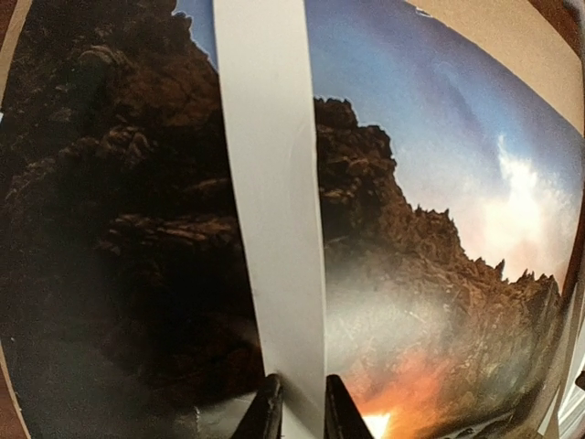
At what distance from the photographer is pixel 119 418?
82 mm

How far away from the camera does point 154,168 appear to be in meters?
0.075

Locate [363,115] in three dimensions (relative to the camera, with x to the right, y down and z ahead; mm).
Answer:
(20, -36, 91)

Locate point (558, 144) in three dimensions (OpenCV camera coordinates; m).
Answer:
(0.152, -0.049, 0.133)

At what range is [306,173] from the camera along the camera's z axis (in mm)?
89

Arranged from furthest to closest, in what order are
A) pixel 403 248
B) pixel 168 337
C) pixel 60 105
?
1. pixel 403 248
2. pixel 168 337
3. pixel 60 105

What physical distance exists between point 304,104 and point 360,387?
10.6cm

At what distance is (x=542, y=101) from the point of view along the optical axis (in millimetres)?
123

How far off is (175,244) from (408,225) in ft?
0.251

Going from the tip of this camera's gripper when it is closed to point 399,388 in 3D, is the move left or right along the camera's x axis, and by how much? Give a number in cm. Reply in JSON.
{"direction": "right", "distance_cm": 4.3}

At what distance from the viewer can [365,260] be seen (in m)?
0.100

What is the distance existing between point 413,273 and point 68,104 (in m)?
0.126

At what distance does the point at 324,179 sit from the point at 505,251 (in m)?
0.102

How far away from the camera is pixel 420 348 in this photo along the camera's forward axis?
0.118m

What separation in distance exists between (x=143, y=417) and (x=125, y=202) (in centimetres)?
7.5

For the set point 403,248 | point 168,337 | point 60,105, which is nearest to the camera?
point 60,105

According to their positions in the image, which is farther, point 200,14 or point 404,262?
point 404,262

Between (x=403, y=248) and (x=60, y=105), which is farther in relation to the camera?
(x=403, y=248)

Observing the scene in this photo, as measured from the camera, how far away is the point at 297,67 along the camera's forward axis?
82 mm

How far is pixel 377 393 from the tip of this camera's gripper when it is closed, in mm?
42

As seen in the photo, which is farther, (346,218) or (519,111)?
(519,111)

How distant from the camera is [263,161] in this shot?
0.084m

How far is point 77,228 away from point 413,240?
0.109 m

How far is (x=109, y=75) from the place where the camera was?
0.215 ft

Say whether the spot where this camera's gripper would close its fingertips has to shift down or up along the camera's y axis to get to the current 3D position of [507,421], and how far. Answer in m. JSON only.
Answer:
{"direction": "down", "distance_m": 0.101}

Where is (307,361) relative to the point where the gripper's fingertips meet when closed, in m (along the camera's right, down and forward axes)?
(0.001, -0.007, 0.007)

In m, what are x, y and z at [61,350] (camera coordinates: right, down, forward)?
(-0.076, 0.039, 0.072)
